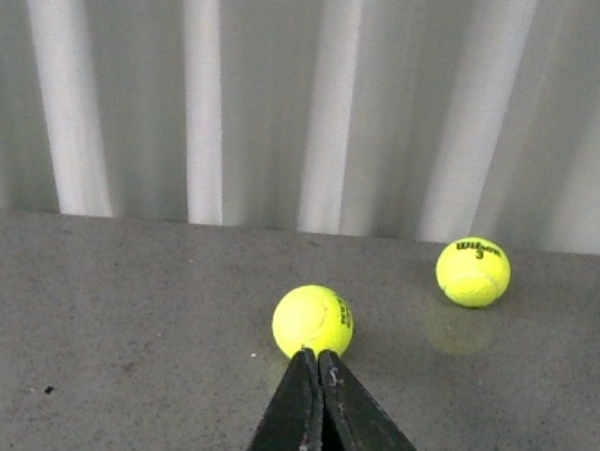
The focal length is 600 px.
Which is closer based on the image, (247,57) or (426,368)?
(426,368)

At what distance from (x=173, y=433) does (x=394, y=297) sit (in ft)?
0.906

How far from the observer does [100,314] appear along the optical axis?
1.765 ft

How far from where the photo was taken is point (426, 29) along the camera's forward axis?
2.020 feet

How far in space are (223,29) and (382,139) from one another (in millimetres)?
208

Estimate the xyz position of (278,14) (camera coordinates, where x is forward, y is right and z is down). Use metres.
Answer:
(0.604, -0.022, -0.211)

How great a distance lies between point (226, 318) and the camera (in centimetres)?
55.1

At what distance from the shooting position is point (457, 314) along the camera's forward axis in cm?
59.9

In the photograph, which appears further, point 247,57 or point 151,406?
point 247,57

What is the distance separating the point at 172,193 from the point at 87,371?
0.285 metres

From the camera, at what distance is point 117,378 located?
18.39 inches

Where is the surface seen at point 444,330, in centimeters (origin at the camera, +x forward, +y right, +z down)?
(57.2, 13.5, 10.0)

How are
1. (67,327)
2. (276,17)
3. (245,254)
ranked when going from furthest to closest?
(245,254) → (276,17) → (67,327)

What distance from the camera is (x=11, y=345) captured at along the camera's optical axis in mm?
487

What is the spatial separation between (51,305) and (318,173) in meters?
0.320

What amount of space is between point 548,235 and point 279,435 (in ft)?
2.391

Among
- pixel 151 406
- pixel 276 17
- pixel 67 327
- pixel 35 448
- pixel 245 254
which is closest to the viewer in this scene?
pixel 35 448

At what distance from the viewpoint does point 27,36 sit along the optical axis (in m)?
0.605

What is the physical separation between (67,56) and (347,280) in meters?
0.369

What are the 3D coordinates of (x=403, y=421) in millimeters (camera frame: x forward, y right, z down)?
(463, 80, 152)

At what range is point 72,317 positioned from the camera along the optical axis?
0.529m

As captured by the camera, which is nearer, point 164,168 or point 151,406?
point 151,406

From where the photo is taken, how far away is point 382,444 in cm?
7.5
